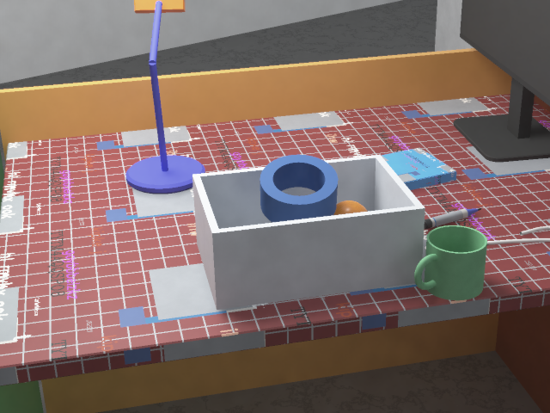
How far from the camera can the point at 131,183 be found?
1.625 meters

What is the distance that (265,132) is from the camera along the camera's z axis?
1.868 m

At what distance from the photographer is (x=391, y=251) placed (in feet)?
4.219

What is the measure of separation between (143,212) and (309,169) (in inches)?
13.56

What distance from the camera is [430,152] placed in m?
1.756

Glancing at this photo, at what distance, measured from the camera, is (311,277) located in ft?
4.186

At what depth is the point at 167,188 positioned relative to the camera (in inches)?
63.07

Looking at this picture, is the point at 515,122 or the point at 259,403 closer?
the point at 515,122

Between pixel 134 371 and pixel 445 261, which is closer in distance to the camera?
pixel 445 261

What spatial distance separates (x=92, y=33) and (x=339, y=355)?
292.7 cm

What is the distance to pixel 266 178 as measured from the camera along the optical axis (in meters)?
1.317

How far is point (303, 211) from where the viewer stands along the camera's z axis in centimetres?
128.3

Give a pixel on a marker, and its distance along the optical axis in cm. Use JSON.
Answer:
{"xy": [449, 218], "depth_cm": 147.8}

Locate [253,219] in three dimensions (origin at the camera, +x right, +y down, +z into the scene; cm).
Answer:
(-3.3, 2.1, 143.3)

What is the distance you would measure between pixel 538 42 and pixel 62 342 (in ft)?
3.240

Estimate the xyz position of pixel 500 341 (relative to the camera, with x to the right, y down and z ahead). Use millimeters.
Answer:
(577, 344, 2327)

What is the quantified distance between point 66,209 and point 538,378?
1204 millimetres

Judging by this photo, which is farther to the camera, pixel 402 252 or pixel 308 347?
pixel 308 347
